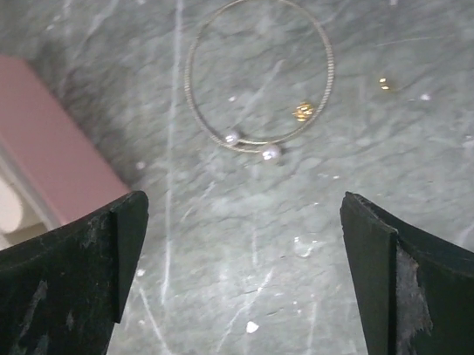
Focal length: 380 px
Operator: how much further does the gripper need to advance to be level with the tiny gold stud earring at (304, 110)
Tell me briefly.
Robot: 0.12 metres in the pointing direction.
Operator: L/R offset to the tiny gold stud earring at (304, 110) from the tips? Tell me briefly.
Robot: From here, 0.04 metres to the right.
